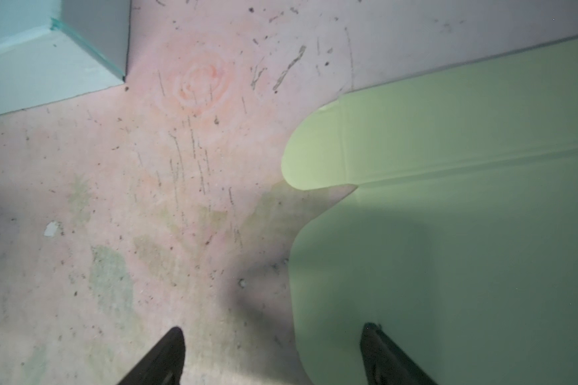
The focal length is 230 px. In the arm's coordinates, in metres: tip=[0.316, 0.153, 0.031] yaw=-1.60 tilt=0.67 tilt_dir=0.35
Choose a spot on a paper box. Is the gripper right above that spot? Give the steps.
Paper box: pixel (30, 53)
Spot straight below the gripper: (278, 322)
Offset right in the picture ≈ -0.134 m
Offset up in the picture ≈ 0.138 m
Picture right, in the arm's axes = (cos(yaw), sin(yaw)) = (cos(-1.60), sin(-1.60)) = (-0.029, -1.000)
Picture up, in the arm's axes = (-sin(yaw), cos(yaw)) = (1.000, -0.029)
Move = offset right · picture right + offset up · picture up = -0.134 · (-0.029, -1.000) + 0.138 · (1.000, -0.029) = (0.142, 0.130) m
Goal = tip + move = (0.316, 0.153) + (0.142, 0.130) = (0.458, 0.283) m
Distance to move = √(0.142² + 0.130²) = 0.193 m
Lined up (within 0.02 m)? 0.193 ≥ 0.02, so no
